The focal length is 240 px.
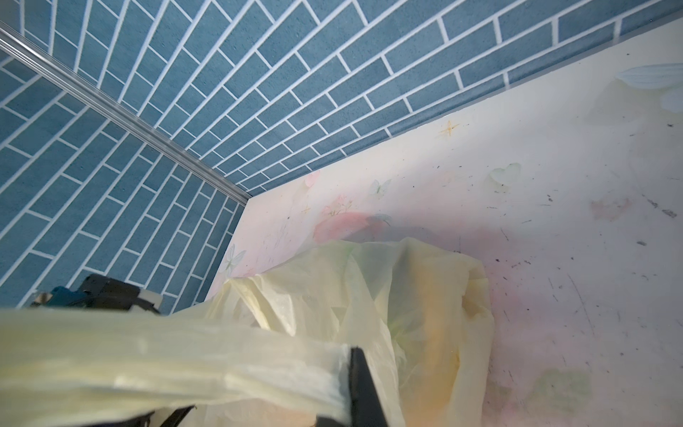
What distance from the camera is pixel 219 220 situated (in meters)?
0.785

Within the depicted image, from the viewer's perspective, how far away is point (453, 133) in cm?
40.1

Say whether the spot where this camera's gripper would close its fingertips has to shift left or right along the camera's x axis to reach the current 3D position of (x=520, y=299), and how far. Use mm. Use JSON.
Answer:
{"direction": "right", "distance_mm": 175}

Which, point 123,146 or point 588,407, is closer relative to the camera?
point 588,407

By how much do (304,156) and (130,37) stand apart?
0.388 meters

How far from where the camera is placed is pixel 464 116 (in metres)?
0.402

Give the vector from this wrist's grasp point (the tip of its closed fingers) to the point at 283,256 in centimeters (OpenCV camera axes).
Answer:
(-14.1, 2.1, 44.1)

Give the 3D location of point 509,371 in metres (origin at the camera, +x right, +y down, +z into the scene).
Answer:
(0.150, 0.128, 0.221)

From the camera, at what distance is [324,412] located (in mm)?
65

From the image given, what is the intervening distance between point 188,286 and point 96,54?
0.536m

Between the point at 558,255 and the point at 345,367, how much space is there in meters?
0.266

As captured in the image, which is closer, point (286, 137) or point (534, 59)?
point (534, 59)

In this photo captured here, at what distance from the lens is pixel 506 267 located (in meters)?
0.263

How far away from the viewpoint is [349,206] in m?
0.475

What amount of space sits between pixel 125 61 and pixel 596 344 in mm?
839

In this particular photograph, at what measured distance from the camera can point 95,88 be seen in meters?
0.574

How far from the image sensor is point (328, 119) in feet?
1.733

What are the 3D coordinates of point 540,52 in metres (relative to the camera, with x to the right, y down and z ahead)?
(0.288, -0.239, 0.359)

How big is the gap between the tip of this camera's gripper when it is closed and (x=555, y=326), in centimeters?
22.9

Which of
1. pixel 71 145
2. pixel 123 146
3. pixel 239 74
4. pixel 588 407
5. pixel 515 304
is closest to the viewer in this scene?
pixel 588 407

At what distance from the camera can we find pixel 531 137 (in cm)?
31.6

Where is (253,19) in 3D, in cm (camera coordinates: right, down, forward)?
(-15.2, -30.9, 38.9)

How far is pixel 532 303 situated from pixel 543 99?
26.7cm

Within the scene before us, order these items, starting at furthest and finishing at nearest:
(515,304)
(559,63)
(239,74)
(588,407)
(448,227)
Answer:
(239,74), (559,63), (448,227), (515,304), (588,407)

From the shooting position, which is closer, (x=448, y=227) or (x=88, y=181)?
(x=448, y=227)

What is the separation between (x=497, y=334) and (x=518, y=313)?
0.093 ft

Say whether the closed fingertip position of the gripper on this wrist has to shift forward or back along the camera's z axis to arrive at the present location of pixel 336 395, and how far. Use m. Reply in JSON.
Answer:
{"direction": "back", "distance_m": 0.024}
